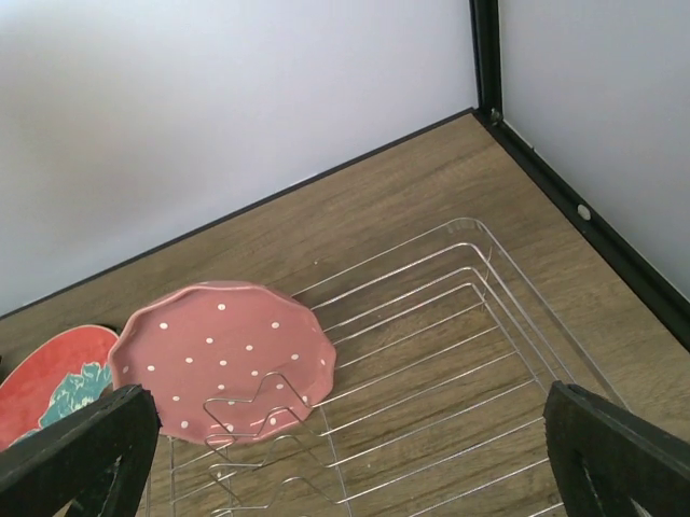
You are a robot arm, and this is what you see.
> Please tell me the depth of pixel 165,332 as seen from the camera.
354 millimeters
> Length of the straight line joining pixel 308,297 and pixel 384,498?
247 millimeters
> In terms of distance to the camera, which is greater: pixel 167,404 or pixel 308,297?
pixel 308,297
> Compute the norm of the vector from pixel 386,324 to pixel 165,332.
235 millimeters
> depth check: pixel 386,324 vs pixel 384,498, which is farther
pixel 386,324
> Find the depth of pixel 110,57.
519 millimeters
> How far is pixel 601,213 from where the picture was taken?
509 millimeters
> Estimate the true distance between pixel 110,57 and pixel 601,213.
636 millimeters
